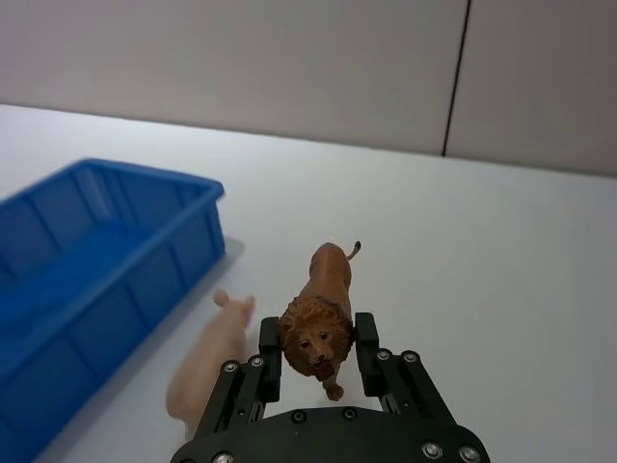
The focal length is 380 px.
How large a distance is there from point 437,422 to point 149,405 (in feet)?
0.690

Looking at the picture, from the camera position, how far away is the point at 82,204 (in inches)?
15.39

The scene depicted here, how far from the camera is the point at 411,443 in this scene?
0.326ft

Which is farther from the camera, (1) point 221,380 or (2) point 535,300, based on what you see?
(2) point 535,300

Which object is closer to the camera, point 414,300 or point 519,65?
point 414,300

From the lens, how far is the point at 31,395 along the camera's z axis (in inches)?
8.26

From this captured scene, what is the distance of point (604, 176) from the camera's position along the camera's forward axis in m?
0.449

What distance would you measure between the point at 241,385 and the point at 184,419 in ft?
0.280

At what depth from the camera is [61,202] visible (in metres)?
0.370

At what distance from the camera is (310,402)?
0.247 metres

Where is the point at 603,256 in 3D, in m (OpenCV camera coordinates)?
(0.263, 0.021, 0.334)

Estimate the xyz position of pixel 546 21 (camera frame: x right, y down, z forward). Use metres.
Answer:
(0.245, -0.216, 0.386)

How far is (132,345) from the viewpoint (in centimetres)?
28.0

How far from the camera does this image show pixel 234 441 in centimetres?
10.3

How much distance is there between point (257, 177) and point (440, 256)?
249mm

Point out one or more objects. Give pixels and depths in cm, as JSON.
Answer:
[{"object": "box", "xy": [96, 260], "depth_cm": 36.6}, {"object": "pig", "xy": [207, 372], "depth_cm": 20.7}]

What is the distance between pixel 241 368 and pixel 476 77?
43.9cm
